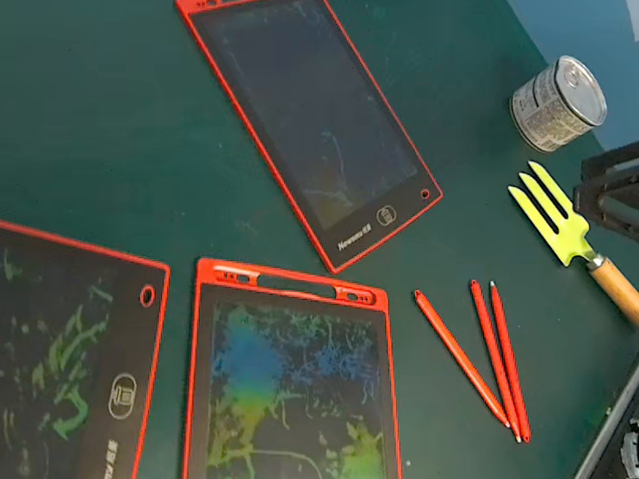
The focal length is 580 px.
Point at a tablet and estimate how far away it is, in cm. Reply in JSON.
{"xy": [308, 100], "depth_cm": 44.7}
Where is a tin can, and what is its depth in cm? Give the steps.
Position in the image: (561, 100)
Endpoints: (521, 135), (595, 79)
Apparent size = √((595 − 521)² + (135 − 79)²) = 93 px
Real size ≈ 8.8 cm
Distance = focal length × real size ÷ apparent size = 580 × 8.8 ÷ 93 = 54.9 cm
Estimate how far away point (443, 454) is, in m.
0.389
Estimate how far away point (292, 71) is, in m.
0.449
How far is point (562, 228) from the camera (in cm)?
55.1
